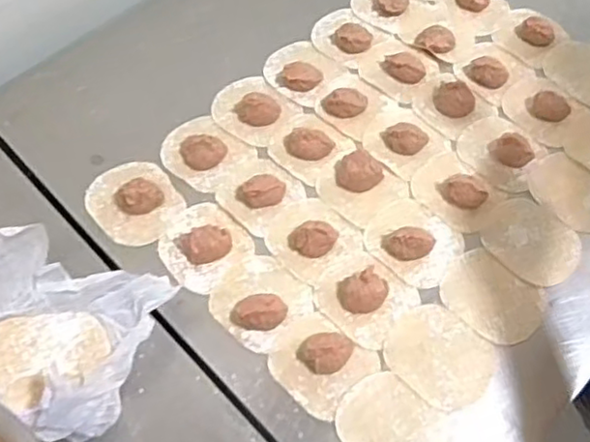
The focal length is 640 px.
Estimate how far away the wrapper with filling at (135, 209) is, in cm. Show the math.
Opposite edges: (98, 176), (157, 241)
Real size ≈ 8.1 cm
Apparent size = sqrt((157 - 98)^2 + (241 - 176)^2) = 88 px
Distance from the camera = focal length * real size / apparent size = 640 * 8.1 / 88 = 58.9 cm
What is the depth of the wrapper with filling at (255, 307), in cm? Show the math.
Opposite edges: (226, 273), (286, 329)
Real size ≈ 7.0 cm
Apparent size = sqrt((286 - 226)^2 + (329 - 273)^2) = 82 px
Distance from the camera = focal length * real size / apparent size = 640 * 7.0 / 82 = 54.6 cm
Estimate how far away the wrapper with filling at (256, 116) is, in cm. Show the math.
Opposite edges: (222, 89), (283, 134)
Real size ≈ 7.8 cm
Apparent size = sqrt((283 - 222)^2 + (134 - 89)^2) = 76 px
Distance from the camera = focal length * real size / apparent size = 640 * 7.8 / 76 = 65.7 cm
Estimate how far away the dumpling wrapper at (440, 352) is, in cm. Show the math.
Opposite edges: (393, 323), (484, 393)
Real size ≈ 9.7 cm
Apparent size = sqrt((484 - 393)^2 + (393 - 323)^2) = 115 px
Distance from the camera = focal length * real size / apparent size = 640 * 9.7 / 115 = 54.0 cm
